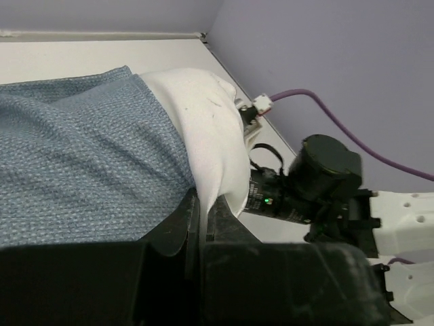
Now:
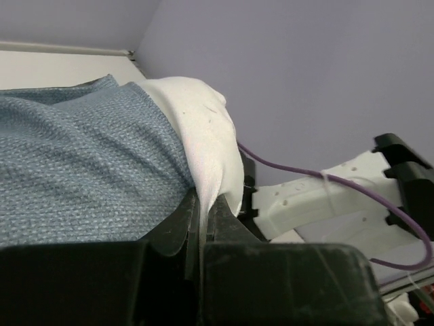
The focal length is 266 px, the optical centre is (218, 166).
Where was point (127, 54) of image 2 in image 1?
[199, 37]
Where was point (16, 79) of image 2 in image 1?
[98, 68]
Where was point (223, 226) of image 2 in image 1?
on the gripper
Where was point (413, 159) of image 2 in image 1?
out of view
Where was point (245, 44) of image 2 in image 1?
[330, 17]
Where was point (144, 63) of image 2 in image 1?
[215, 45]
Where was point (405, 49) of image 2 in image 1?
out of view
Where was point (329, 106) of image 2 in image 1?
out of view
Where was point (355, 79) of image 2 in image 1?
out of view
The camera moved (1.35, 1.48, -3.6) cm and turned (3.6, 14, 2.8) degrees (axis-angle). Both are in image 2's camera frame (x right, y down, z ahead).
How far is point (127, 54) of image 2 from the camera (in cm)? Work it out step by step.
Match in image 1: (199, 37)
Lens distortion: small
With the camera's turn undone = (199, 37) rotated by (-3.6, -14, -2.8) degrees = (126, 54)
Parallax in x = 126 - 127 = -1 px, too small to triangulate
Depth ~ 85.1 cm
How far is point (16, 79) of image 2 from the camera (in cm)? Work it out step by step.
Match in image 1: (98, 68)
Lens distortion: small
With the camera's turn undone = (98, 68) rotated by (-3.6, -14, -2.8) degrees = (7, 81)
Parallax in x = 7 - 16 = -9 px, too small to triangulate
Depth ~ 52.3 cm
